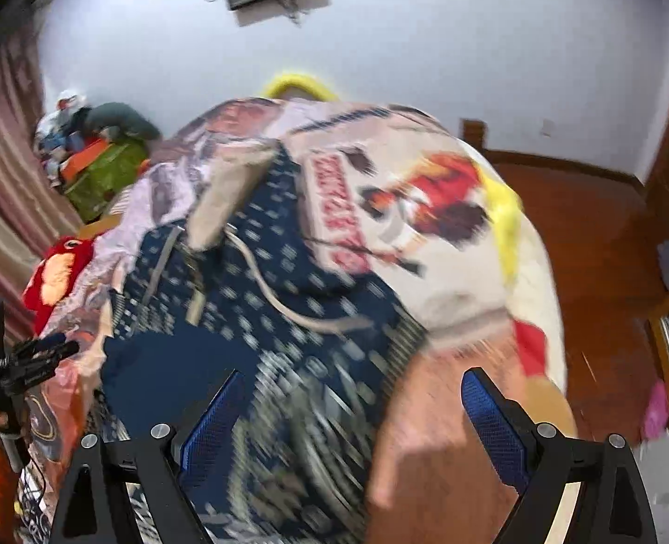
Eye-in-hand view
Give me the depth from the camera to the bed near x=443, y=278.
26.5 centimetres

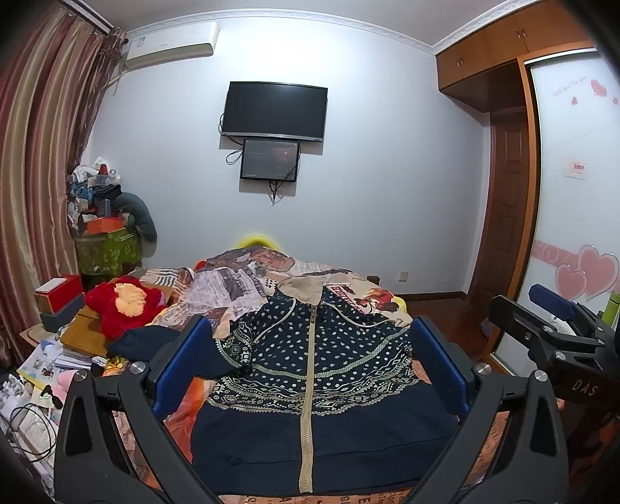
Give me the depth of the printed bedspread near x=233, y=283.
85.5 centimetres

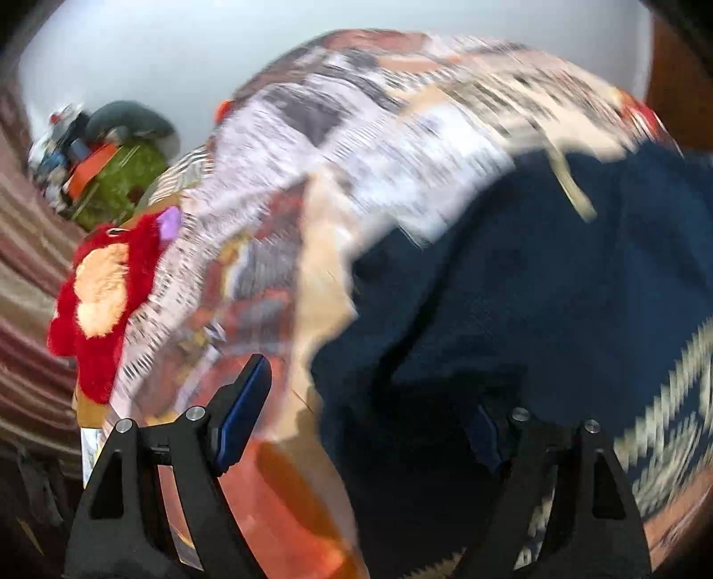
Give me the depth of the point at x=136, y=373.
15.5 centimetres

